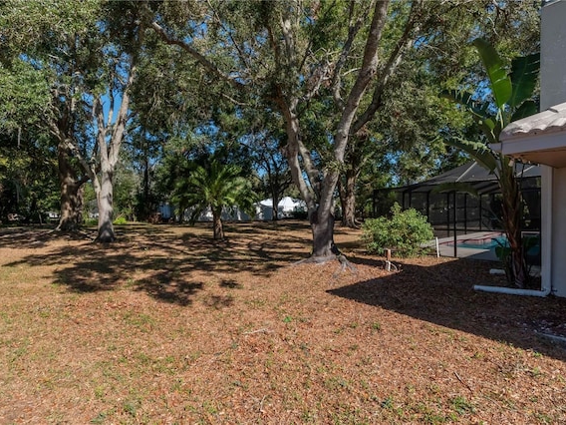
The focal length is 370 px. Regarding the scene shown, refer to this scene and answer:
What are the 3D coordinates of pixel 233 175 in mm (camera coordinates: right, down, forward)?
(-1991, -1510, 14967)

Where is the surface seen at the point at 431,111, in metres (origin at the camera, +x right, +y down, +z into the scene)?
(4.97, -3.38, 12.35)

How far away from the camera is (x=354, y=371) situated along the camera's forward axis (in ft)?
12.6

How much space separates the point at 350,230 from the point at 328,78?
11.0m

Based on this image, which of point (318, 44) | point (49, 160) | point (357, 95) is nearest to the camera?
point (357, 95)

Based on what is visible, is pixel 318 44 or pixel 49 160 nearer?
pixel 318 44

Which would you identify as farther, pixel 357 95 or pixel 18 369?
pixel 357 95

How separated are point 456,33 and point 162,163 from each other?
77.1 ft

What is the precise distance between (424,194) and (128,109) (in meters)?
13.1

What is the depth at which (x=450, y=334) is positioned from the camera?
4.57m

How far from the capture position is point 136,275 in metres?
8.80

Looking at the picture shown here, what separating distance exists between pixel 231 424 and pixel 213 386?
2.19ft

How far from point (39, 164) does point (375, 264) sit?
22.6 meters

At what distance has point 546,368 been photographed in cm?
365

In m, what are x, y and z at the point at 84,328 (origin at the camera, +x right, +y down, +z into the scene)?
(-2.94, 1.72, 5.49)

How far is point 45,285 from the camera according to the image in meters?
7.94

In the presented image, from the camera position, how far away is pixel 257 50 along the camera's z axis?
10.2 m

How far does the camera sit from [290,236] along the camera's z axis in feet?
57.0

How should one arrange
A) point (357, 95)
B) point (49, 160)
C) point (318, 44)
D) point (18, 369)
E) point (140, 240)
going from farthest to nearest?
point (49, 160) > point (140, 240) > point (318, 44) > point (357, 95) > point (18, 369)

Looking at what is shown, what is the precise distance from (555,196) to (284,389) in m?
5.33

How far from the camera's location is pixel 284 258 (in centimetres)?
1062

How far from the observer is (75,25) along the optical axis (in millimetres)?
8482

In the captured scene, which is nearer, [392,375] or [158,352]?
[392,375]
